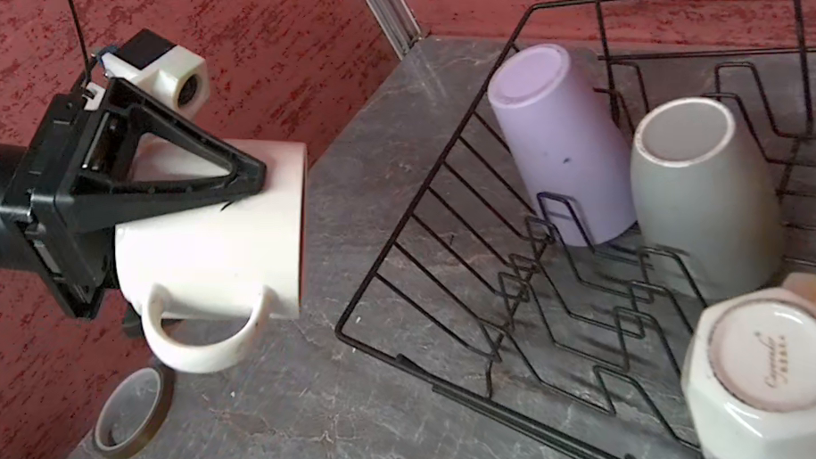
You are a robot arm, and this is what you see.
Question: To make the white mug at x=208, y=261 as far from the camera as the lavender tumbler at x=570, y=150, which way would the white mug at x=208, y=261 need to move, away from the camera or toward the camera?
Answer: Away from the camera.

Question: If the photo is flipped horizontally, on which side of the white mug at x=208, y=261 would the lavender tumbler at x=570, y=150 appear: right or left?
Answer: Left.

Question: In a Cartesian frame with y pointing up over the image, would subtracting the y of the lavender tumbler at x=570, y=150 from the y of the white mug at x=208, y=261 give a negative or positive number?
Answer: Negative.

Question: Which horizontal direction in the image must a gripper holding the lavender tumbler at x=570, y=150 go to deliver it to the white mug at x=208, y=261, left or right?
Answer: Left.

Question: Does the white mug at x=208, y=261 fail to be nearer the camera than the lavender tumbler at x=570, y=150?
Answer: No.

